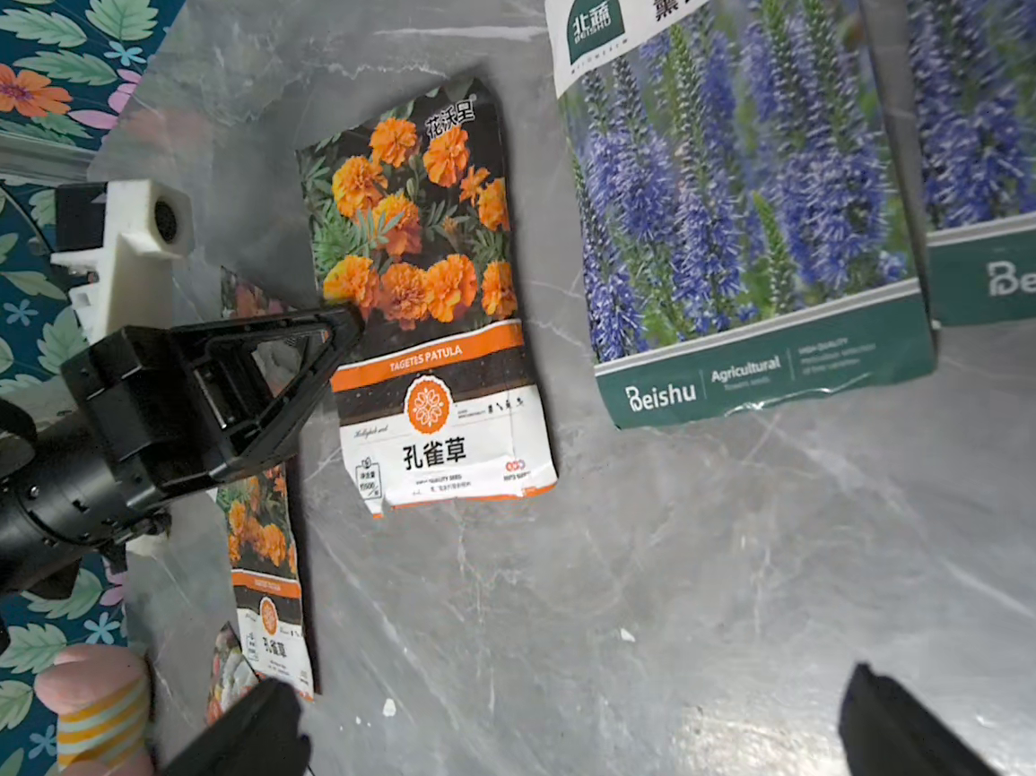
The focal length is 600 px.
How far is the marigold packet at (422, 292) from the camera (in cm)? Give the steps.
True span ≈ 18.2 cm
Edges: (394, 109), (454, 498)
Span in pixels = sqrt((454 - 394)^2 + (498 - 109)^2) = 394 px
Distance = focal length * true span / span in pixels = 600 * 18.2 / 394 = 27.7 cm
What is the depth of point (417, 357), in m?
0.281
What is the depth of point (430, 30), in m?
0.300
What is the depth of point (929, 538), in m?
0.165
